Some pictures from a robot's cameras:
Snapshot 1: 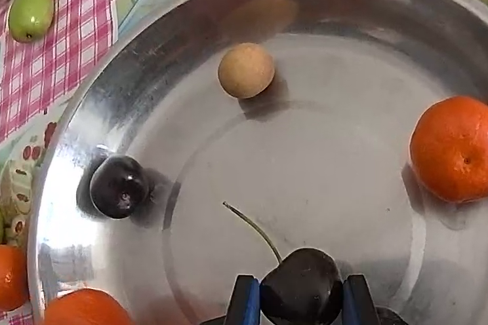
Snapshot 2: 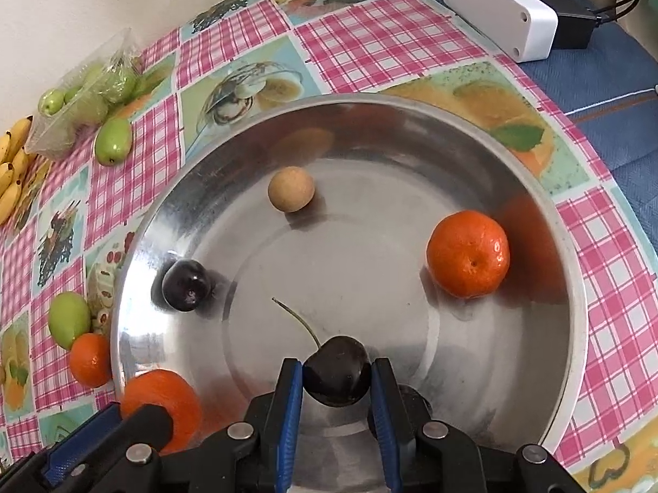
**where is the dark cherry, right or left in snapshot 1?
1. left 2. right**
1.

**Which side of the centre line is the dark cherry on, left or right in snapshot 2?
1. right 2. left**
2.

